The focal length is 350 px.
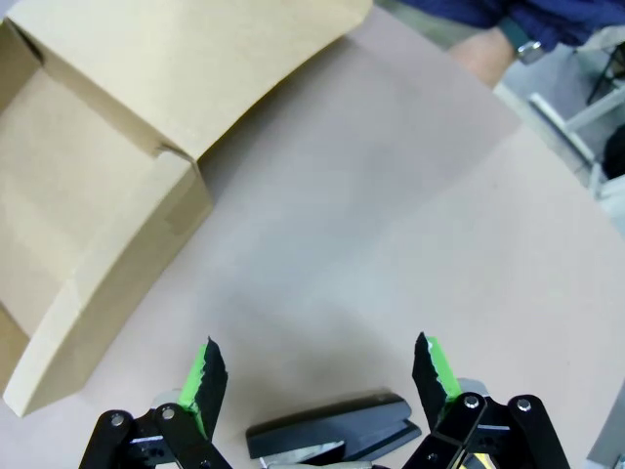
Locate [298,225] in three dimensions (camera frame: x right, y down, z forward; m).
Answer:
(-0.010, -0.013, 0.258)

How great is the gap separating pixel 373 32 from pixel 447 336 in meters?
0.28

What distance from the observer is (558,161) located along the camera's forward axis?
30.8 cm

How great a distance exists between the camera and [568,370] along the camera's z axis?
10.68 inches

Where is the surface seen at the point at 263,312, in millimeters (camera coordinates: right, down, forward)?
(-34, 48, 244)

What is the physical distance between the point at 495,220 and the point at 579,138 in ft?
5.97

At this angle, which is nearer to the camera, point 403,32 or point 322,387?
point 322,387

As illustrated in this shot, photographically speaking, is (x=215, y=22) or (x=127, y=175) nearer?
(x=215, y=22)

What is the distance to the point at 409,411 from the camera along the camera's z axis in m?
0.22

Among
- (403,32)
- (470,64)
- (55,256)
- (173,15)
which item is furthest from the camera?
(470,64)

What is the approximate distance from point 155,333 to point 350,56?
0.920 ft

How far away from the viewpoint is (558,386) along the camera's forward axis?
0.876 ft

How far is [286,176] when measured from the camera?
10.33 inches

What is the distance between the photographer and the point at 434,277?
26.6 centimetres

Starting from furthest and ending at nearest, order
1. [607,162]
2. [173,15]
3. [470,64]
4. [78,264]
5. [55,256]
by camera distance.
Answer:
1. [607,162]
2. [470,64]
3. [55,256]
4. [173,15]
5. [78,264]

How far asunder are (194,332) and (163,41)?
0.639ft

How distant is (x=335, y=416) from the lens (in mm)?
213

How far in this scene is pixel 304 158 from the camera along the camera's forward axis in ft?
0.88

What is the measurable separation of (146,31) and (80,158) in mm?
121

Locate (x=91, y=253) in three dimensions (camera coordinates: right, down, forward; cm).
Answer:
(-10.8, 0.5, 15.0)

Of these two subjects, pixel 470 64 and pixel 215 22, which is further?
pixel 470 64

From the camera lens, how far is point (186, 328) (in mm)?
235

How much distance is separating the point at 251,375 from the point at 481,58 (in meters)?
0.40
